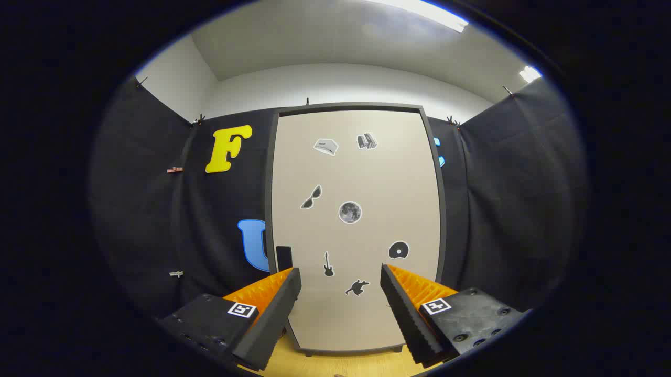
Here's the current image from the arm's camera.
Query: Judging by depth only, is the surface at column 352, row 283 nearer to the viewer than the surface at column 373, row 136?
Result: yes
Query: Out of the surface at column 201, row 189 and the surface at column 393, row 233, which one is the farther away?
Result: the surface at column 201, row 189
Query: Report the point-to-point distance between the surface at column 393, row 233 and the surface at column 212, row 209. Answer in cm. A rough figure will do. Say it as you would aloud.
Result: ninety-nine centimetres
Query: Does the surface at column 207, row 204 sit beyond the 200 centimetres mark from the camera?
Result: no
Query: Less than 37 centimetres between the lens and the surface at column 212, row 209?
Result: no
